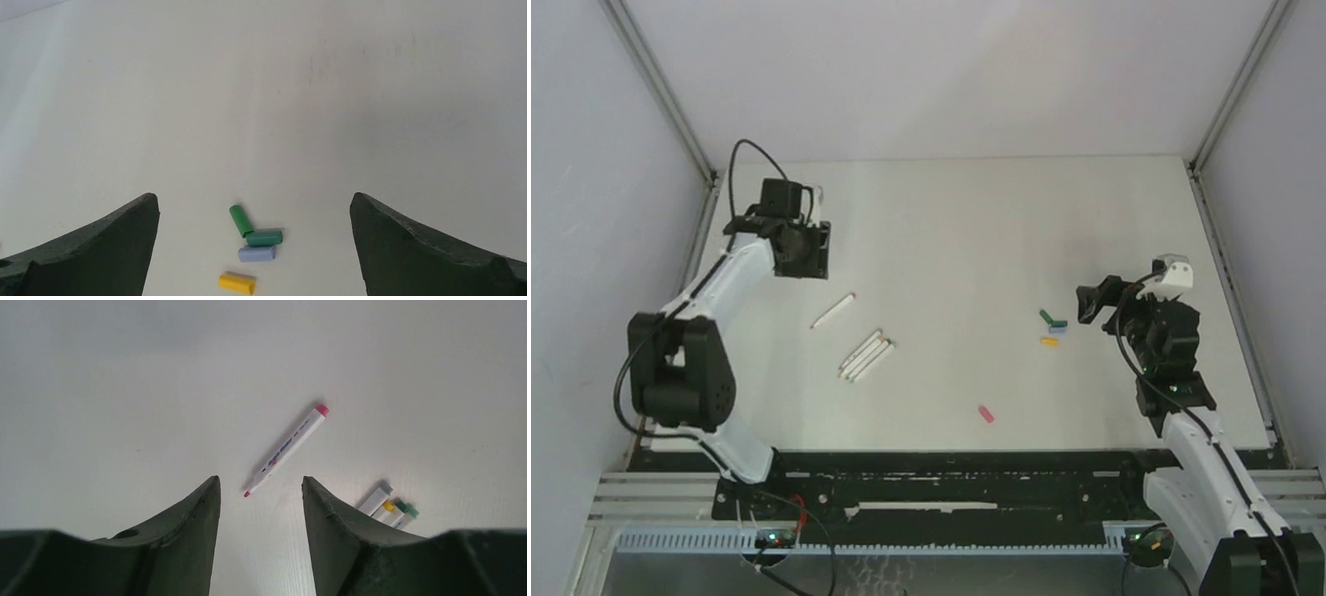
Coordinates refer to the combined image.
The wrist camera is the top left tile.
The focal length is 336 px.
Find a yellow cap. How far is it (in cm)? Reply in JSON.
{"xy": [237, 283], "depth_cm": 28.0}
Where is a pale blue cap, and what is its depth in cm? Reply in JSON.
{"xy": [257, 253], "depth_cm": 28.5}
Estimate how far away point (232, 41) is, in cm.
42.1
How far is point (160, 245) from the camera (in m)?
0.331
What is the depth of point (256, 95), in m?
0.369
